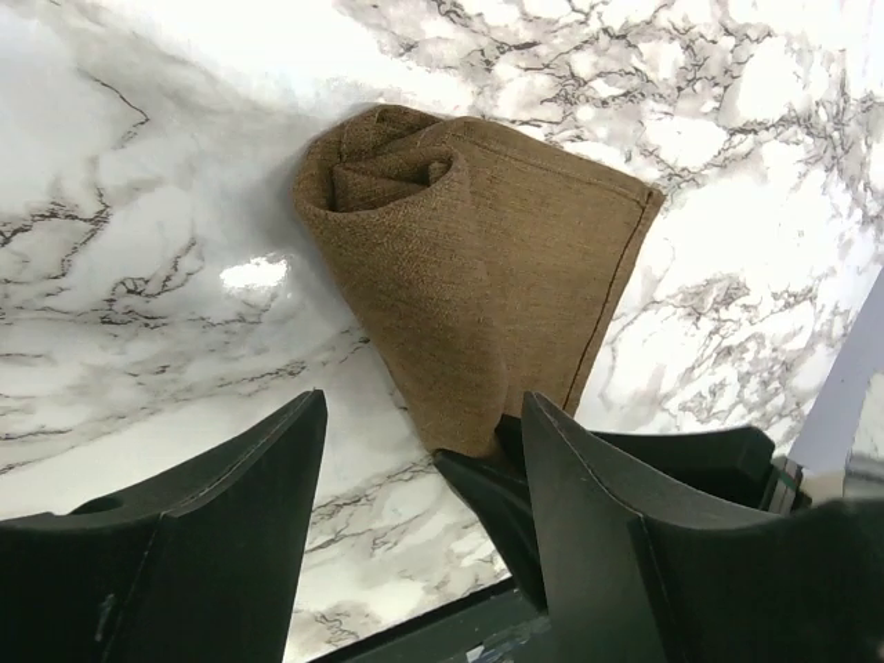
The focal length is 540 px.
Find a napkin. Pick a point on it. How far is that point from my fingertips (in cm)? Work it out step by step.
Where the fingertips would meet: pixel (422, 406), depth: about 14.9 cm
Napkin: pixel (470, 263), depth: about 17.3 cm
Forward = object depth - fingertip depth = 17.3 - 14.9 = 2.4 cm
Right of the fingertips: about 1.4 cm
Down from the fingertips: about -4.3 cm
Straight-line distance = sqrt(forward^2 + right^2 + down^2) = sqrt(2.4^2 + 1.4^2 + (-4.3)^2) = 5.1 cm
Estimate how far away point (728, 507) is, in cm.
7.4
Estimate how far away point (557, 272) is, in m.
0.263
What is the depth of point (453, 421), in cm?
21.4
